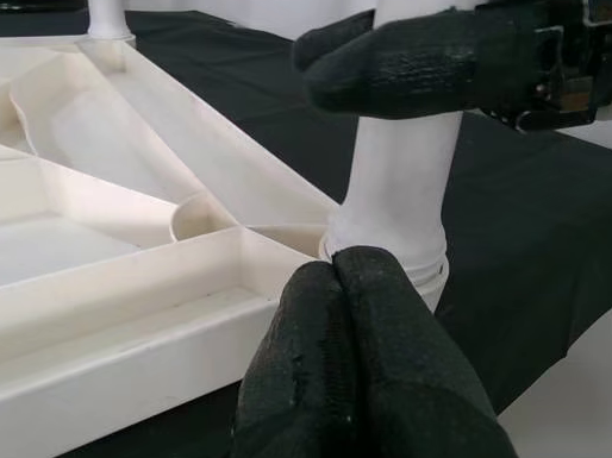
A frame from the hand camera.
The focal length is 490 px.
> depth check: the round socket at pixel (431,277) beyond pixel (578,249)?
No
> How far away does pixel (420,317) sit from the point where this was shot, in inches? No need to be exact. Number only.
3
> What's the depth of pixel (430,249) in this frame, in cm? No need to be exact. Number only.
19
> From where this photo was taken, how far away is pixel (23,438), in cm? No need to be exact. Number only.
14
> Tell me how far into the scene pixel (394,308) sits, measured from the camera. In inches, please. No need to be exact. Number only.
3
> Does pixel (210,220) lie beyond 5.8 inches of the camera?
Yes
